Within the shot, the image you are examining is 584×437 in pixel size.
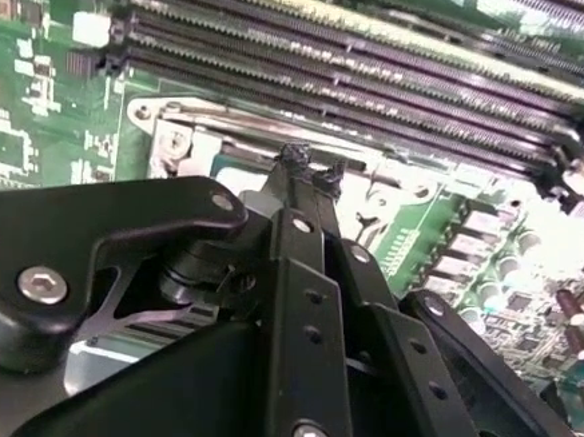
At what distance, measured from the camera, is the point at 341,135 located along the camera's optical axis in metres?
0.17

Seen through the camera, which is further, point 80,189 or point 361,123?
point 361,123

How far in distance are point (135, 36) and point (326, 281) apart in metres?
0.09

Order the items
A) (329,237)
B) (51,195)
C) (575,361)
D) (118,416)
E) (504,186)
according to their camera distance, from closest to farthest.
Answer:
(118,416), (51,195), (329,237), (504,186), (575,361)

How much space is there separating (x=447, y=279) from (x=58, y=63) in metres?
0.15

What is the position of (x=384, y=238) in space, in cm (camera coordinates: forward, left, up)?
(19.2, -3.3, -0.7)

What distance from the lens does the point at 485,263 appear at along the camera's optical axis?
0.20 m

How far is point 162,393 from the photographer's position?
0.07 m

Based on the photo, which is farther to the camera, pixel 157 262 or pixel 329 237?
pixel 329 237

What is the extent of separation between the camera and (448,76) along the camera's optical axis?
152 millimetres

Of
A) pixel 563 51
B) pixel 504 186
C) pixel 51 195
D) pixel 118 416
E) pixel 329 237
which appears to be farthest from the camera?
pixel 504 186

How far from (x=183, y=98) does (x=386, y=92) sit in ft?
0.20

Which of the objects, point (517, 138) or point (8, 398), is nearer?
point (8, 398)

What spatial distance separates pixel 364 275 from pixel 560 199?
81mm

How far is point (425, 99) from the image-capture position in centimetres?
15.6

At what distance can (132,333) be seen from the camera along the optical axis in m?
0.23

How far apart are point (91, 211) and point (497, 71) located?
0.12 m

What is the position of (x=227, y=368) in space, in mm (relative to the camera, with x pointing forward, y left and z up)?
(78, 10, -22)

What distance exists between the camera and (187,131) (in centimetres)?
16.2

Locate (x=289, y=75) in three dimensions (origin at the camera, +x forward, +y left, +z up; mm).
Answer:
(153, 1, 41)

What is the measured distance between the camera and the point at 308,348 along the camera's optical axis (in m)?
0.08

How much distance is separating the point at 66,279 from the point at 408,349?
0.185 feet

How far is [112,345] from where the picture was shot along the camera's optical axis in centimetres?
23.2
